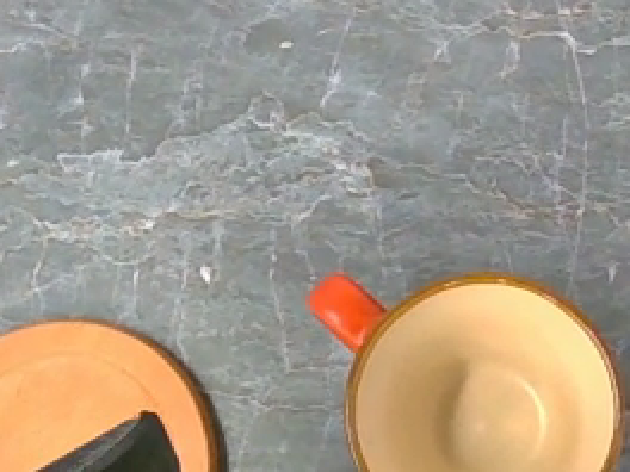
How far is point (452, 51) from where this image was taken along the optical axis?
31.6cm

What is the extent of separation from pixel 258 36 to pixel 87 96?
56 millimetres

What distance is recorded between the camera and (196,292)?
0.31 metres

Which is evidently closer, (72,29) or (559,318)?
(559,318)

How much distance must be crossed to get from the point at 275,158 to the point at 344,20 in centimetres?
4.8

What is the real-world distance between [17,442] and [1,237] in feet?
0.21

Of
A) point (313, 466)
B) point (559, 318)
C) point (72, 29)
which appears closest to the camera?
point (559, 318)

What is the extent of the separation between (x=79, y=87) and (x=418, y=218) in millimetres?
114

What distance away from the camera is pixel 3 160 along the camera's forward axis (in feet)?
1.10

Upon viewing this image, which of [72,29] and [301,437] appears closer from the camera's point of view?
[301,437]

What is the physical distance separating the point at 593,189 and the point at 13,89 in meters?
0.18

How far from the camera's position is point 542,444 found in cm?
23.3

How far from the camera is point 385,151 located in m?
0.31

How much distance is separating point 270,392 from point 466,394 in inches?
3.08

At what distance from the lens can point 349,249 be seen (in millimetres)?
307

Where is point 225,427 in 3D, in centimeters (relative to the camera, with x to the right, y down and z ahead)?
(-2.5, 5.5, 30.1)

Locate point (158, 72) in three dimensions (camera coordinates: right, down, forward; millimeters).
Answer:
(-46, -50, 333)

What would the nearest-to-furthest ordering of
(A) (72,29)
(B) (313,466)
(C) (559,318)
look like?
(C) (559,318)
(B) (313,466)
(A) (72,29)

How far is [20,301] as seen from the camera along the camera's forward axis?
32.3 centimetres

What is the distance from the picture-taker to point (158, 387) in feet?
0.98

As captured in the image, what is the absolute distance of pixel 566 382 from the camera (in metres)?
0.23

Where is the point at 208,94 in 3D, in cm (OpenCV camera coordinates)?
(-3.1, -4.3, 32.8)

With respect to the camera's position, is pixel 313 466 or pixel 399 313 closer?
pixel 399 313
